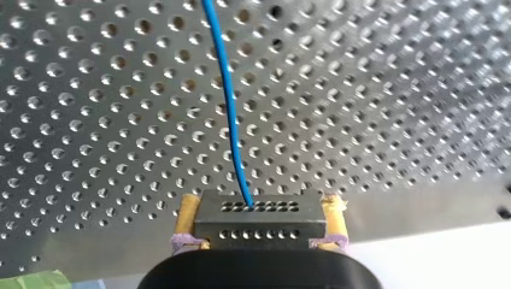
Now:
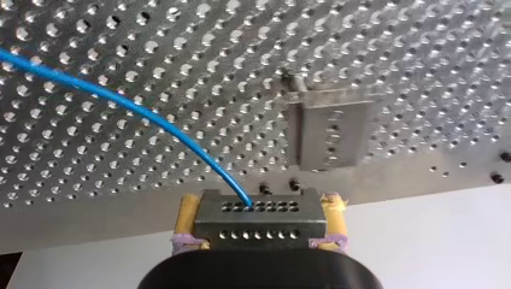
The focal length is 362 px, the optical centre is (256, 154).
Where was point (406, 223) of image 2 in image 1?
out of view
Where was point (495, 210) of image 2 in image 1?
out of view
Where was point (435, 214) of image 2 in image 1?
out of view
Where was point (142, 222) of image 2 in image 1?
[370, 227]
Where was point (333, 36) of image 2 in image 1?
out of view
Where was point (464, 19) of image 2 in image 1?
out of view
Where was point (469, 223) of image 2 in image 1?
out of view
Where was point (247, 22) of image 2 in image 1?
out of view
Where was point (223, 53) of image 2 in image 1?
out of view
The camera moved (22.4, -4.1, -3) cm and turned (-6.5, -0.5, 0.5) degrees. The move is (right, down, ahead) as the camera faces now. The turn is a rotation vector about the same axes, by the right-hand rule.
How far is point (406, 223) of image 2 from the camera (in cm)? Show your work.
Same point in image 1: out of view, so can't triangulate
Depth by eye ≈ 48.6 cm
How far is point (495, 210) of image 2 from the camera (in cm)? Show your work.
Same point in image 1: out of view, so can't triangulate
Depth by eye ≈ 47.9 cm
